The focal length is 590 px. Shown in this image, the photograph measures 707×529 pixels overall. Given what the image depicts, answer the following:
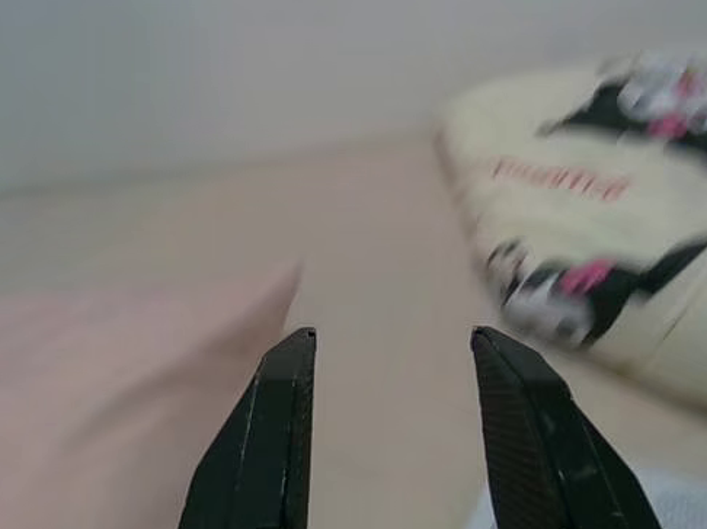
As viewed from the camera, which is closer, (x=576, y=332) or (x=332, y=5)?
(x=576, y=332)

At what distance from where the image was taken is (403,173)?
33.15 inches

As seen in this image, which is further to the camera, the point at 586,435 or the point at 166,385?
the point at 166,385

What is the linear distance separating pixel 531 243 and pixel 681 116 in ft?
1.066

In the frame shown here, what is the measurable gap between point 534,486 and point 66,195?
3.283 feet

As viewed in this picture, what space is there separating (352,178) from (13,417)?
589 millimetres

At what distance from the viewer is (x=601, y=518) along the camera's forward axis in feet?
0.224

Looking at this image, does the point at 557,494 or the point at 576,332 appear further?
the point at 576,332

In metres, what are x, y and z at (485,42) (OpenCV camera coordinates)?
(0.192, -0.324, 0.874)

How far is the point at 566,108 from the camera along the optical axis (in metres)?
0.762

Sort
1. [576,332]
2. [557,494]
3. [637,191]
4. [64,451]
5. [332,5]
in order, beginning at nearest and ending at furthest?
[557,494] → [64,451] → [576,332] → [637,191] → [332,5]

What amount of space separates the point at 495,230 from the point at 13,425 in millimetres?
453

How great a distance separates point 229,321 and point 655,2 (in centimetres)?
79.1

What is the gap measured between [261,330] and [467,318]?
0.716ft

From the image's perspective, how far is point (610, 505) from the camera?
0.229 feet

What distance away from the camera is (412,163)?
33.97 inches

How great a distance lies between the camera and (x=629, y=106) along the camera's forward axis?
747mm

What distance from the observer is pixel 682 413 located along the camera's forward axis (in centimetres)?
45.1

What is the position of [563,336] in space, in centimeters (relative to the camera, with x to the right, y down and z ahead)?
(17.5, 6.1, 49.7)

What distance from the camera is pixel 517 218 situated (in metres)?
0.599

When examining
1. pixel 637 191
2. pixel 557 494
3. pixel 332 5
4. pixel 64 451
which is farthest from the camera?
pixel 332 5

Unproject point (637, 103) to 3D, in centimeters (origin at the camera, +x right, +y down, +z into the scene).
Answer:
(35.3, -20.0, 74.6)

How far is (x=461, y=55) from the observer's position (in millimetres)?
882
